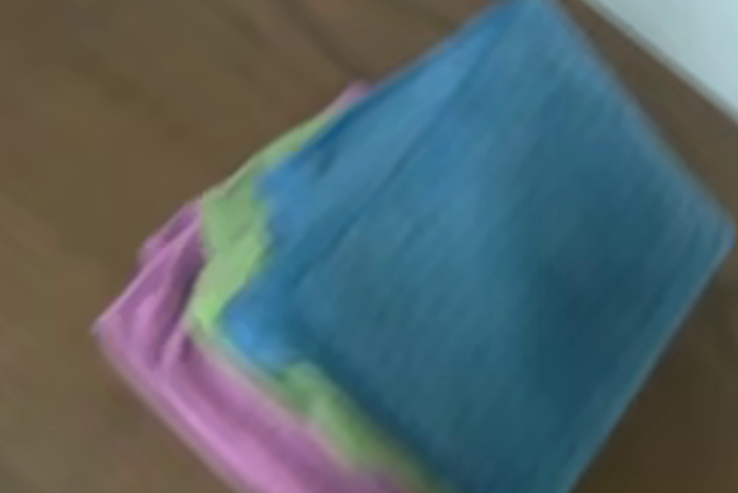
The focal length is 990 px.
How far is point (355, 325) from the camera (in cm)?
28.8
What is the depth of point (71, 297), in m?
0.38
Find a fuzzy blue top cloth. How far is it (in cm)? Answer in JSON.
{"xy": [500, 237], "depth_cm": 31.4}
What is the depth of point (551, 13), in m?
0.34
